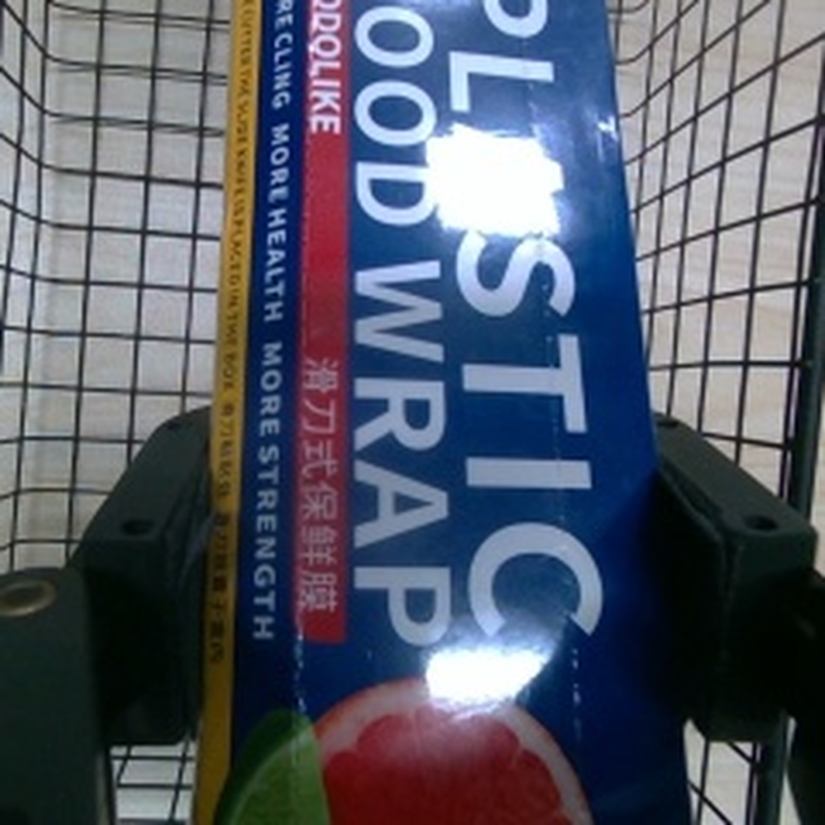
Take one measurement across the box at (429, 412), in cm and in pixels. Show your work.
Actual size ≈ 4.7 cm
Edge pixels: (214, 412), (647, 412)
Size in the image = 647 - 214 = 433 px
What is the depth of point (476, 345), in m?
0.078
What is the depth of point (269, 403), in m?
0.076
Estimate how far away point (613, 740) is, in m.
0.071
